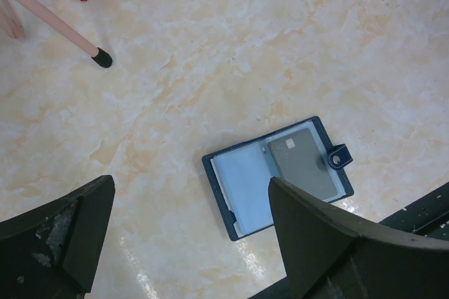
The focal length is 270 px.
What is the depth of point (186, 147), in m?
0.346
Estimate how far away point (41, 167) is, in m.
0.361
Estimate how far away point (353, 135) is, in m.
0.328
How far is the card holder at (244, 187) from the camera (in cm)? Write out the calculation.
Physical size: about 16.2 cm
Edges: (216, 199), (348, 151)
Size in the image = sqrt((348 - 216)^2 + (199 - 151)^2) = 140 px
Distance from the camera = focal length * physical size / size in the image = 270 * 16.2 / 140 = 31.2 cm
